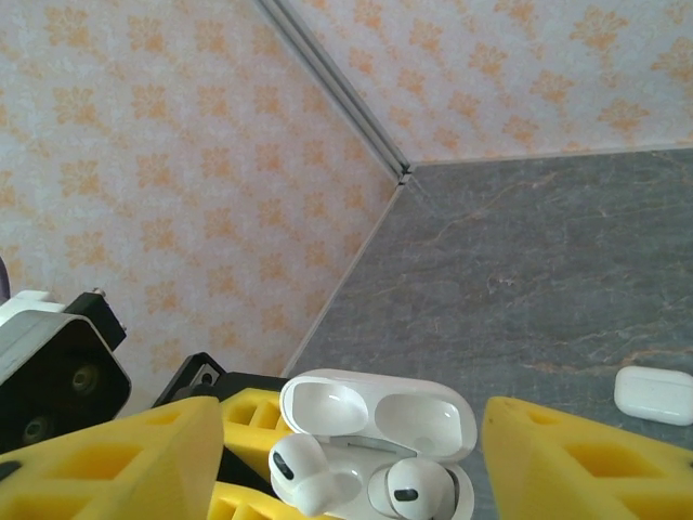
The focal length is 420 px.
> Check the wrist cam and decide if the hand goes up or down to aim at the leaning earbud seen at (298, 475).
down
> How much approach distance remains between the fingertips and the closed white case seen at (653, 393)? No need to be exact.
8 inches
> hmm, the leaning earbud seen at (298, 475)... left of my hand or right?
left
> What lateral correction lines the TCP up with the closed white case seen at (653, 393)? No need to be exact.
10 inches to the right
